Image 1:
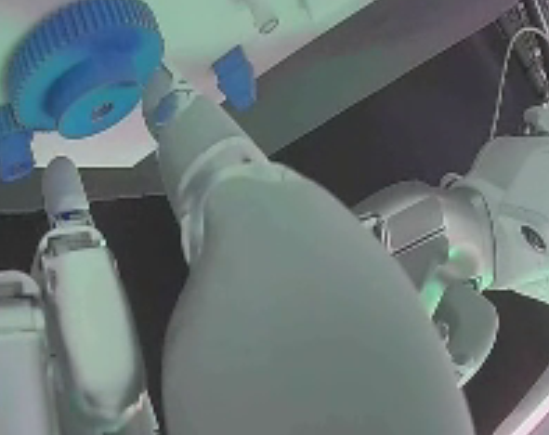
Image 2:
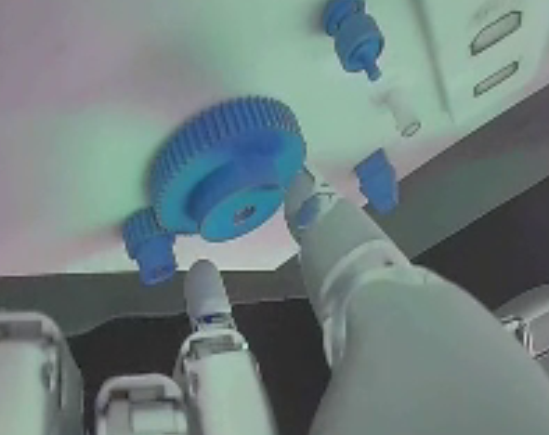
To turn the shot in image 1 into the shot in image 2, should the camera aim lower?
no
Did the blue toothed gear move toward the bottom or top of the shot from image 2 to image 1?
top
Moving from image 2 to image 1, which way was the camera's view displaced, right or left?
right
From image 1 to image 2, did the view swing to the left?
yes
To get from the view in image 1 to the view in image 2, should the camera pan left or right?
left
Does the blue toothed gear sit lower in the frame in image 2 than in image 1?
yes
